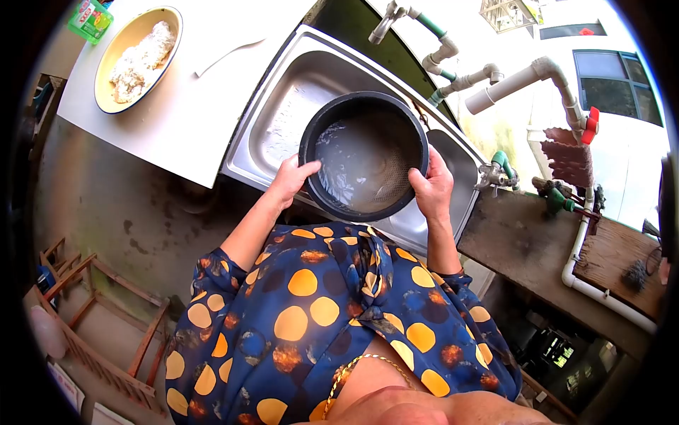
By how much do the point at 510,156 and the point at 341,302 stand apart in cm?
313.5

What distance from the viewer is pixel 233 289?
273 millimetres

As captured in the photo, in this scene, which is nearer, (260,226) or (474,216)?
(260,226)

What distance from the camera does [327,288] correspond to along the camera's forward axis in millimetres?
206

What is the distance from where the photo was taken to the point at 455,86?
440 millimetres

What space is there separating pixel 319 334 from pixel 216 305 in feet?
0.501

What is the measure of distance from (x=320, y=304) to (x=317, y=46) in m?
0.545

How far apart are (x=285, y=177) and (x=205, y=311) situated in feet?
0.803

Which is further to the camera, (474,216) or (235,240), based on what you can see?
(474,216)

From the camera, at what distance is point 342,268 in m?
0.229

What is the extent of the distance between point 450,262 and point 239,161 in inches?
19.03

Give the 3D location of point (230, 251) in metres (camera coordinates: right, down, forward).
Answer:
(-0.181, 0.070, 0.309)

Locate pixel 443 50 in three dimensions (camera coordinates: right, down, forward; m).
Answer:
(0.200, -0.316, 0.319)

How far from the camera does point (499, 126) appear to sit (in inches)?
79.09

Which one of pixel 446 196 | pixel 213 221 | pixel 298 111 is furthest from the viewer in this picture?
pixel 213 221

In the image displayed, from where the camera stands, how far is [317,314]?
0.589 feet

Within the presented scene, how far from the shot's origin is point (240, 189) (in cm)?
95.5

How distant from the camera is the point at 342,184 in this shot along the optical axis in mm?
478

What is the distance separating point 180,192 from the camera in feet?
2.917

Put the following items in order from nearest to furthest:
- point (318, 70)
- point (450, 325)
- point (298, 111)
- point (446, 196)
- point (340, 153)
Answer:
point (450, 325) → point (446, 196) → point (340, 153) → point (318, 70) → point (298, 111)

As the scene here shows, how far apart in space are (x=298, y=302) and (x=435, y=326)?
5.49 inches

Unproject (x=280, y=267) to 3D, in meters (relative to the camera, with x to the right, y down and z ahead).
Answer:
(-0.069, 0.065, 0.223)
